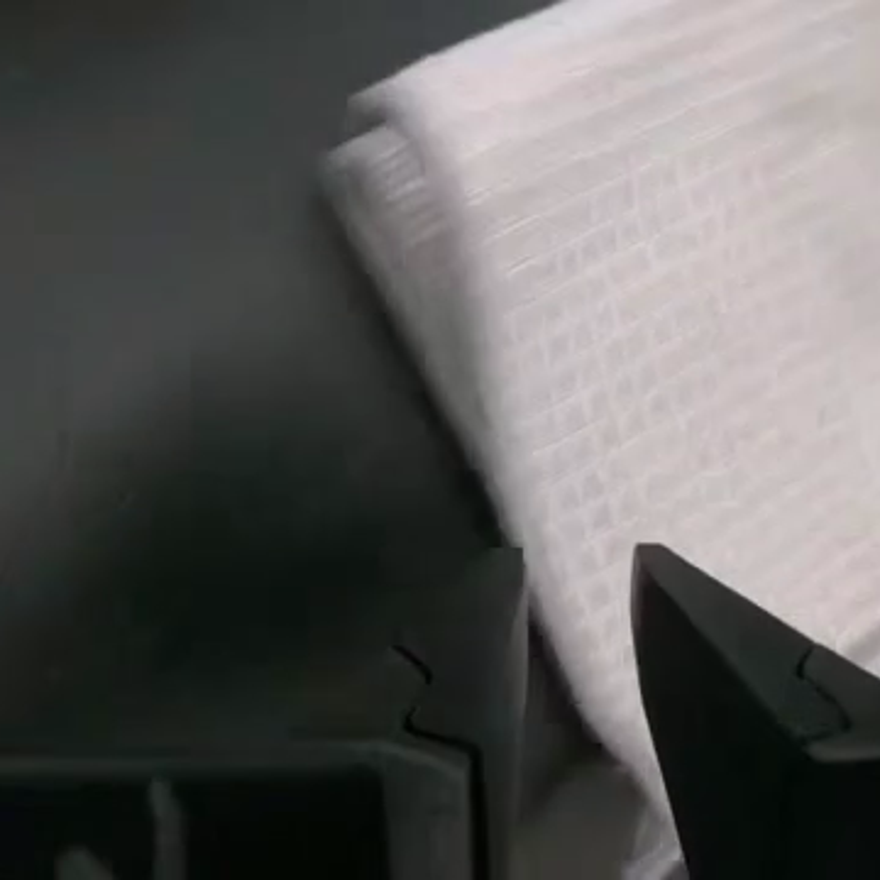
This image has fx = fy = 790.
Quick one: in the hand's frame, is the white towel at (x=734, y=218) up or down from the tool line, and how far?
Answer:
up: 4.3 cm
What left-right shift would put the TCP in line with the white towel?
Answer:
right: 4.0 cm
How far is the white towel in front of your fingers, counting only the gripper's forward direction?
Answer:
8.7 cm
